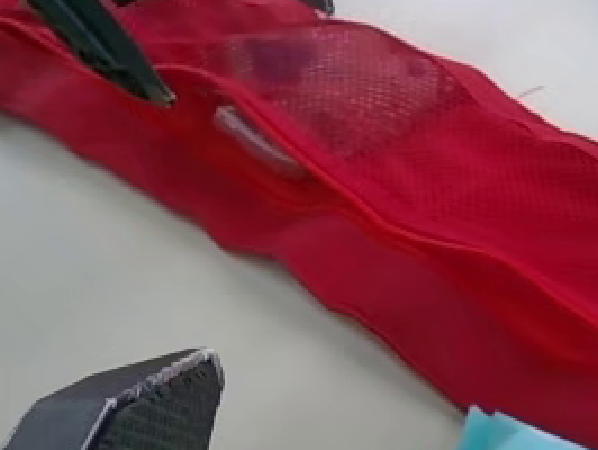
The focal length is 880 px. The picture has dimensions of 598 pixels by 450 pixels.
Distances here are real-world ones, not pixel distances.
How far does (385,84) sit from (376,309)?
0.15 m

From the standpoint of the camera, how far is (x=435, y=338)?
29.6cm

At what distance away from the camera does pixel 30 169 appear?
0.41 metres

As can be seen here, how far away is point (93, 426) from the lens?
7.6cm

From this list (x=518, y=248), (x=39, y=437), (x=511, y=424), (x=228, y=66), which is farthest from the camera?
(x=228, y=66)

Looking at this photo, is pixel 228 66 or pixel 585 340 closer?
pixel 585 340

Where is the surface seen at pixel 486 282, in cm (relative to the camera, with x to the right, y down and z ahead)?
(6.7, 2.0, 30.8)

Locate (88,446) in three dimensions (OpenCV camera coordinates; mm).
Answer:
(-17, 18, 73)

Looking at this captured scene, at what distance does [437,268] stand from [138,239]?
0.12m

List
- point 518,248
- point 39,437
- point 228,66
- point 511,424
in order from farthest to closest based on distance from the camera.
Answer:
point 228,66 > point 518,248 > point 511,424 > point 39,437

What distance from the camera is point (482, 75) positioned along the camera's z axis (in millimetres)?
440

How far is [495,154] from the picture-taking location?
38.7 cm

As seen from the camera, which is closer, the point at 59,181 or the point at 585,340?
the point at 585,340

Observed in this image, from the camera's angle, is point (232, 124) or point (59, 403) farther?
point (232, 124)

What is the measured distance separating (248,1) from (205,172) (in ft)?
0.46

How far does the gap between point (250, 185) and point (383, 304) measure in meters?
0.09

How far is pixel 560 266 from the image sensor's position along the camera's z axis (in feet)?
1.04

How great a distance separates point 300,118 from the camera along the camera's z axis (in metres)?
0.40

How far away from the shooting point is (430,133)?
398mm

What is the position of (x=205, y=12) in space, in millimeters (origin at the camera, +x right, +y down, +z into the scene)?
(-46, -108, 483)

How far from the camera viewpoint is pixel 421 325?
301mm

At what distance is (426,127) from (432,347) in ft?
0.45
